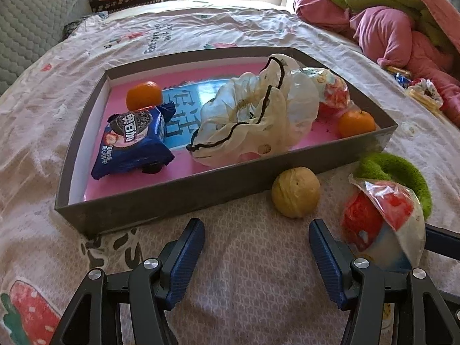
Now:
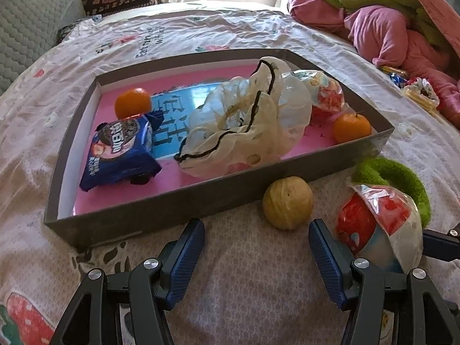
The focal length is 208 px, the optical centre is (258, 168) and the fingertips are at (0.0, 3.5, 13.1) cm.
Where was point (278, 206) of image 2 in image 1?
[287, 194]
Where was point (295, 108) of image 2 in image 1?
[302, 103]
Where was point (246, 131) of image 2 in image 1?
[257, 122]
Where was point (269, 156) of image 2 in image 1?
[278, 147]
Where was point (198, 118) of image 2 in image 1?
[209, 111]
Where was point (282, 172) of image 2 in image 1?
[289, 165]
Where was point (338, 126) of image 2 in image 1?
[344, 122]
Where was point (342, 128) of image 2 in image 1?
[347, 124]
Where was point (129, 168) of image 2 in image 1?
[142, 156]
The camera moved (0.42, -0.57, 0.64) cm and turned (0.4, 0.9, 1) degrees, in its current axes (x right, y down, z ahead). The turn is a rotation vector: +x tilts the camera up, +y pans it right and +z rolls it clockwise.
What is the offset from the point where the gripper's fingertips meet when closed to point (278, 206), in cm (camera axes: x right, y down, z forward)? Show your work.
Same point in image 1: (287, 194)
Lens distortion: small
With the camera's turn undone = (287, 194) rotated by (-0.4, -0.9, -1) degrees = (284, 195)
Parallax in y = 195 - 206 = -11 px
Pixels from centre = 195 - 168 = 27 px
Depth = (focal length × move down - pixels from centre × move ahead) / parallax = (208 × (-0.57) - 27 × 0.64) / (-11) = (-118.56 - 17.28) / (-11) = -135.84 / (-11) = 12.3 cm
Right of the camera = (x - centre x) × depth / focal length = (278 - 258) × 12.3 / 208 = 1.2 cm
Down from the camera = (y - centre y) × depth / focal length = (206 - 168) × 12.3 / 208 = 2.2 cm
From the fingertips = (right, down, depth) - fingertips = (1.2, 2.2, 12.3) - (0.0, 3.5, 13.1) = (1.2, -1.3, -0.8) cm
Is that point where the fingertips would close? maybe
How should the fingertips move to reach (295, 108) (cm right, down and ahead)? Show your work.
Same point in image 1: (302, 103)
Lens distortion: small
With the camera's turn undone = (302, 103) rotated by (-0.4, -0.9, -1) degrees = (297, 104)
Parallax in y = 104 - 108 = -4 px, too small to triangulate
Depth ≈ 13.9 cm
Right of the camera ≈ 2.6 cm
Down from the camera ≈ -4.2 cm
From the fingertips = (right, down, depth) - fingertips = (2.6, -4.2, 13.9) - (0.0, 3.5, 13.1) = (2.6, -7.7, 0.8) cm
Is that point where the fingertips would close? no
